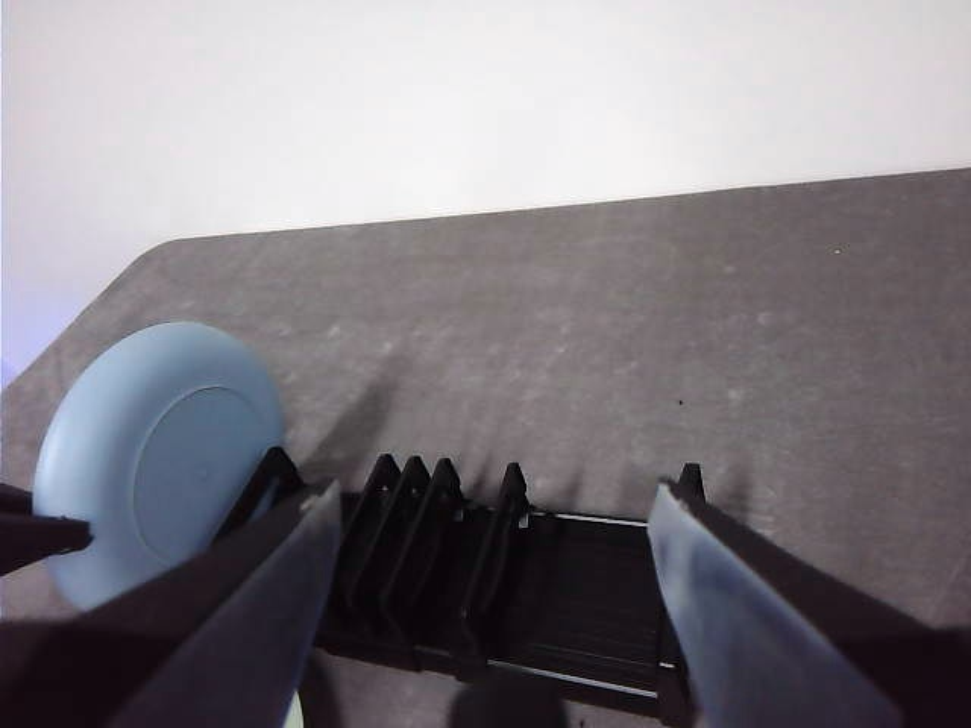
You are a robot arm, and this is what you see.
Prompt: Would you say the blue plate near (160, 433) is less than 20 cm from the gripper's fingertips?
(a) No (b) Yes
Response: (a) No

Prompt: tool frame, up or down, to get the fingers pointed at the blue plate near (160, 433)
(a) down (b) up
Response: (a) down

